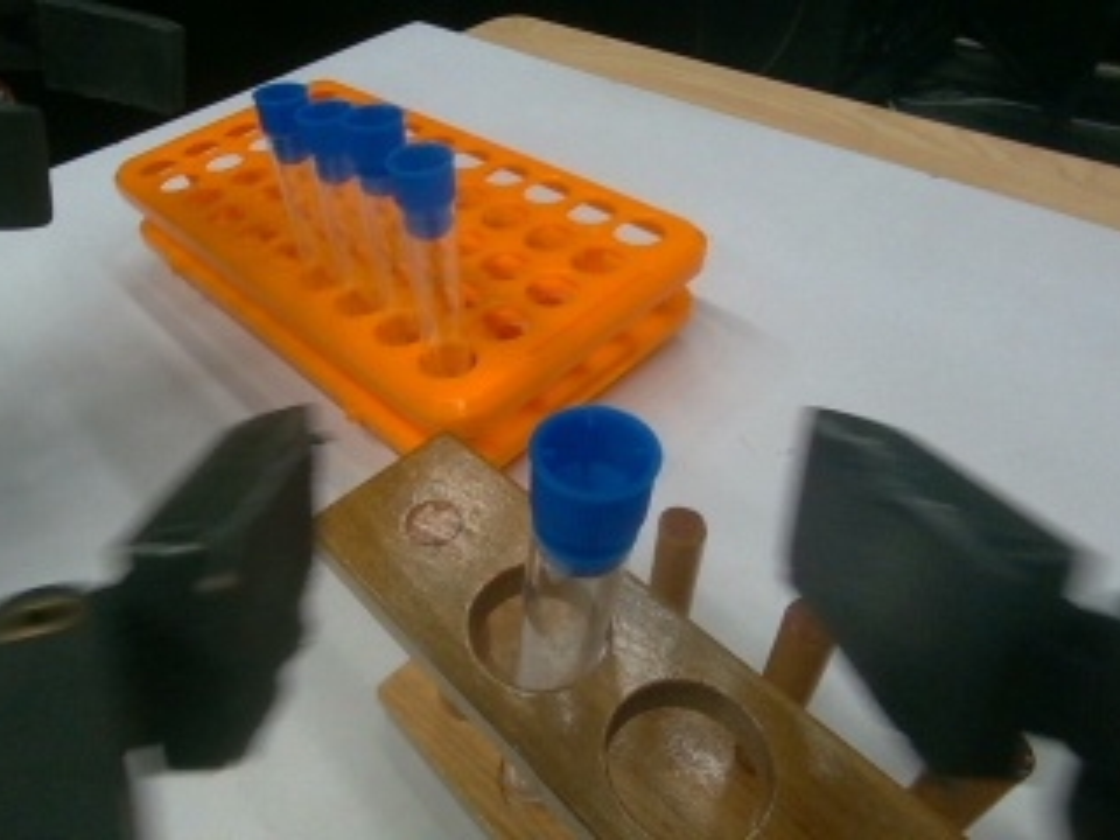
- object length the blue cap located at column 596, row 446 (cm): 2.2
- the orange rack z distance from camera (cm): 26.2
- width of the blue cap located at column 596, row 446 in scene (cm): 1.4
